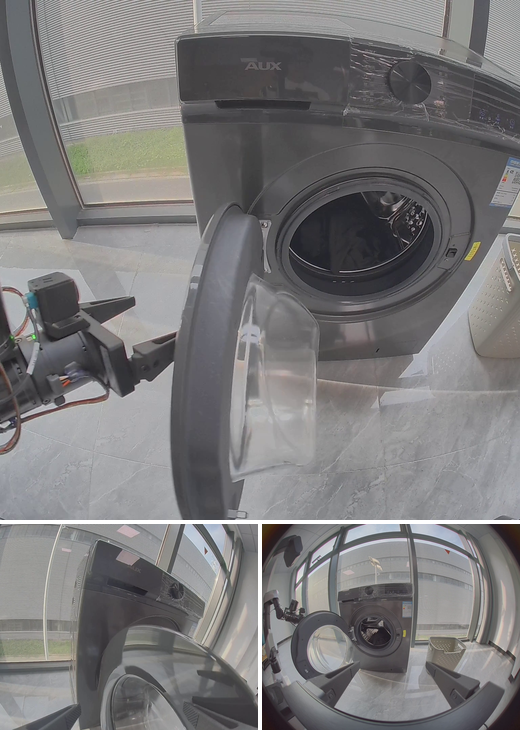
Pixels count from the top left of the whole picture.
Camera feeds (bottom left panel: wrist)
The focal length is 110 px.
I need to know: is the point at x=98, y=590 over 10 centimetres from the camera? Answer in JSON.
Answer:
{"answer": true}
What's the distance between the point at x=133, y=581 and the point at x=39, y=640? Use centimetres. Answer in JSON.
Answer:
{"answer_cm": 87.5}
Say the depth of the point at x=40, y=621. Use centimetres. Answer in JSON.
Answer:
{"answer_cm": 70.1}
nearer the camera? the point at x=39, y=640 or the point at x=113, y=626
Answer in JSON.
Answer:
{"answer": "point at x=113, y=626"}
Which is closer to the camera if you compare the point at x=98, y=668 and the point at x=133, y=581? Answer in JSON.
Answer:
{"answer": "point at x=133, y=581"}
